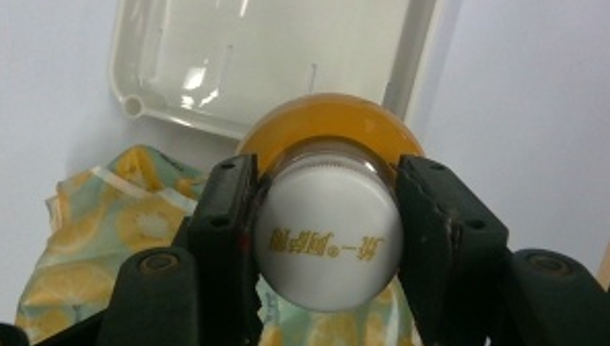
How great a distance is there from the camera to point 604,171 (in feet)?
1.042

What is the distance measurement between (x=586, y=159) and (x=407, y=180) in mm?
279

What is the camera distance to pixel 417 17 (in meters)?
0.311

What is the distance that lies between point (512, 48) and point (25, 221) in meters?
0.399

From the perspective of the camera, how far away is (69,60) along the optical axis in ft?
1.111

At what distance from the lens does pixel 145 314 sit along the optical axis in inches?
2.41

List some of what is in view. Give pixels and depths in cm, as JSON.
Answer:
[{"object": "tray", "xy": [262, 23], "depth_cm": 32.0}, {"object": "white cap", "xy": [324, 239], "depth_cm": 9.1}]

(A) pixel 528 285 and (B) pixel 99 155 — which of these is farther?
(B) pixel 99 155

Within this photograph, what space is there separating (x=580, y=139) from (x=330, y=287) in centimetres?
29.3

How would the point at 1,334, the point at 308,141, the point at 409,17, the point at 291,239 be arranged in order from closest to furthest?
the point at 1,334 → the point at 291,239 → the point at 308,141 → the point at 409,17

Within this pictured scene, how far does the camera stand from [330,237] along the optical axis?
0.299ft

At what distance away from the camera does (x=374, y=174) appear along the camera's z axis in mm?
95

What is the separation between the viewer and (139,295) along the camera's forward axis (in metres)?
0.065

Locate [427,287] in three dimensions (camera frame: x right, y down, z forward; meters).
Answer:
(0.023, 0.021, 0.084)

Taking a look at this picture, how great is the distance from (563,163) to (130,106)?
304 millimetres

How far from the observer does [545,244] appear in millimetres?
329

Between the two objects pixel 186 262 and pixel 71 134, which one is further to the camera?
pixel 71 134

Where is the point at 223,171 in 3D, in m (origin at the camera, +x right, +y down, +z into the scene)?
(-0.018, 0.000, 0.101)
